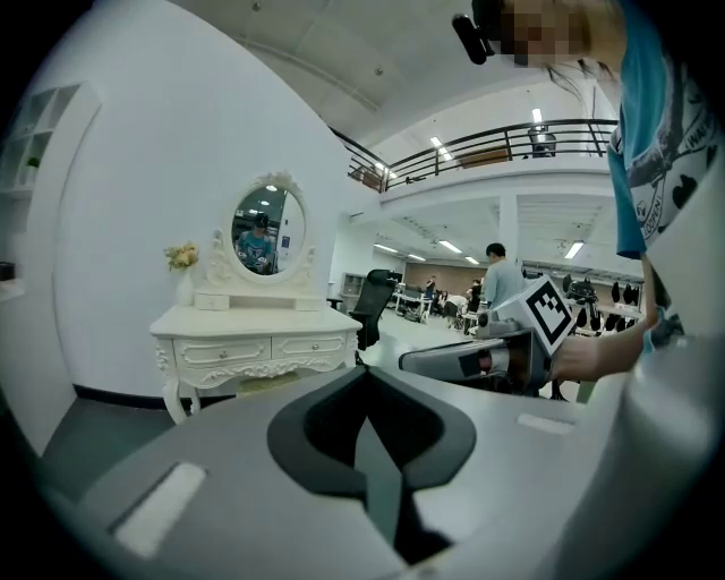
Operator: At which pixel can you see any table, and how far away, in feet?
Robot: (257, 339), 2.0 ft
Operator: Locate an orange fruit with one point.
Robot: There isn't an orange fruit in this view.
